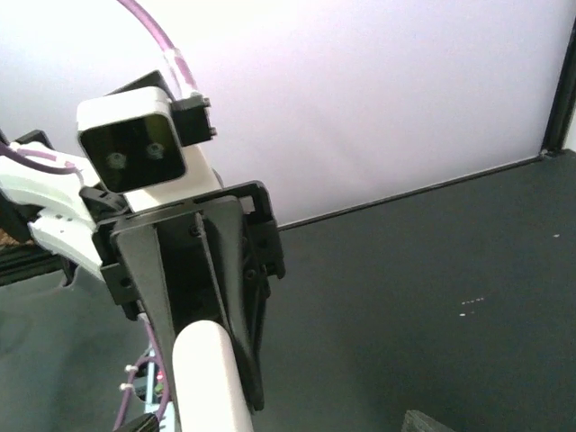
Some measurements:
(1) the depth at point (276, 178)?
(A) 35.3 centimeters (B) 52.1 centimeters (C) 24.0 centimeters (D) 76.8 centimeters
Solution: D
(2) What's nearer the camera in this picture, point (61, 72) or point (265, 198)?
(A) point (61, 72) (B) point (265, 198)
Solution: B
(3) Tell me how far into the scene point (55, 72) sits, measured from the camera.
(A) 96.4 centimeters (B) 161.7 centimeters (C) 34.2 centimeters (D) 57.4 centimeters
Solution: D
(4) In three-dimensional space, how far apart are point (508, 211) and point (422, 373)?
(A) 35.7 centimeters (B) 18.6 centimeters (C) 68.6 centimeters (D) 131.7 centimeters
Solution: A
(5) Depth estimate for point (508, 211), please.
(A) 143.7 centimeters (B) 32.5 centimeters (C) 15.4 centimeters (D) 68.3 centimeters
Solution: D
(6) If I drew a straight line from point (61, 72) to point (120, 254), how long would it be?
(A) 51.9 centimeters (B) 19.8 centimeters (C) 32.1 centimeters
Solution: A
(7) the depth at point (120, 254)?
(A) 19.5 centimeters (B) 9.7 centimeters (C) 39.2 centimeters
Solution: A
